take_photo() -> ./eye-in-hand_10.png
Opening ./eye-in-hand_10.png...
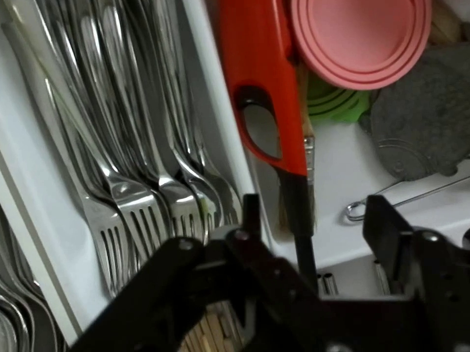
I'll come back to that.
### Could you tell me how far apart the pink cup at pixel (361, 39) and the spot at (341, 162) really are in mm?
80

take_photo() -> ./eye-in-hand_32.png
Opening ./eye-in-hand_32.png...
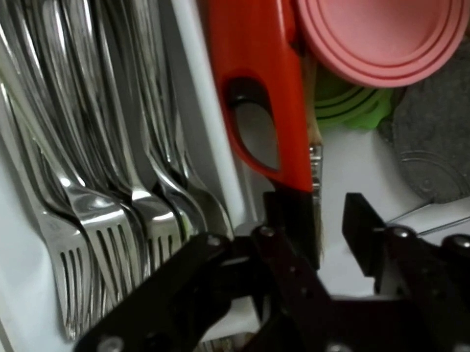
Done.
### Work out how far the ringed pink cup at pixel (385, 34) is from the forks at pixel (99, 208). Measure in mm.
168

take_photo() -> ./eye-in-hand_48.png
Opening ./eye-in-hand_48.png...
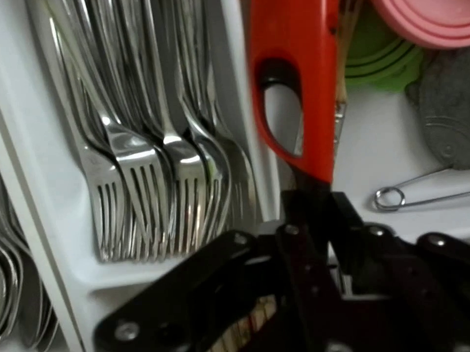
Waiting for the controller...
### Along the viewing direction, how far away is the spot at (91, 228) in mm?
223

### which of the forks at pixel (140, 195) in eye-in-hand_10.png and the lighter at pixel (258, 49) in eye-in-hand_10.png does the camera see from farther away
forks

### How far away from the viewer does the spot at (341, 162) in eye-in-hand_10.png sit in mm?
248

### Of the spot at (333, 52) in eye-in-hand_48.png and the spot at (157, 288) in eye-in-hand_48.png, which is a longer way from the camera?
spot at (333, 52) in eye-in-hand_48.png

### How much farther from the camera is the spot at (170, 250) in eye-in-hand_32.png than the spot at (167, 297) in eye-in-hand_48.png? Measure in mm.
99

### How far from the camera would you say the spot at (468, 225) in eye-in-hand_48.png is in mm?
184

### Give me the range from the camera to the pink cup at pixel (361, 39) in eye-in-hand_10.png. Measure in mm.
213

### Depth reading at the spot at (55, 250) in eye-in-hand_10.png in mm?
215

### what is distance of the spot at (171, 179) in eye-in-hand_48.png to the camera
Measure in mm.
213

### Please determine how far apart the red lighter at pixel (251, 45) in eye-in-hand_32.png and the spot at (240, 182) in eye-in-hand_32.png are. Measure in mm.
63

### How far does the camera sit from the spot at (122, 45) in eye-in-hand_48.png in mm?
191

